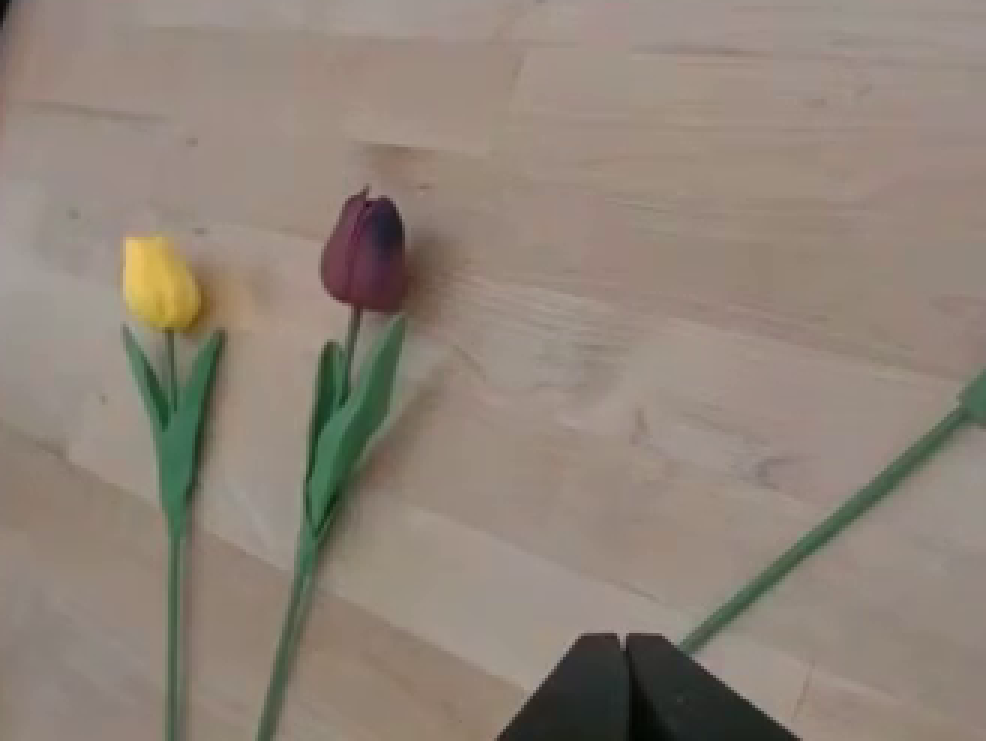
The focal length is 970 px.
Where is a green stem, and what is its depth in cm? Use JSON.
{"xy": [948, 424], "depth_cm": 28.8}
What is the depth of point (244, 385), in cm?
44.4
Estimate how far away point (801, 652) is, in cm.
30.1
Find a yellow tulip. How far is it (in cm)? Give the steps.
Location: (157, 280)
Endpoints: (161, 238), (161, 328)
Apparent size = 328 - 238 = 90 px
Physical size ≈ 4.2 cm
Distance from the camera = focal length * physical size / apparent size = 970 * 4.2 / 90 = 45.3 cm
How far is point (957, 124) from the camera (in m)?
0.299
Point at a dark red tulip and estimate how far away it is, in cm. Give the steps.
Location: (364, 256)
Endpoints: (364, 190), (364, 307)
Apparent size = 307 - 190 = 117 px
Physical size ≈ 4.5 cm
Distance from the camera = focal length * physical size / apparent size = 970 * 4.5 / 117 = 37.3 cm
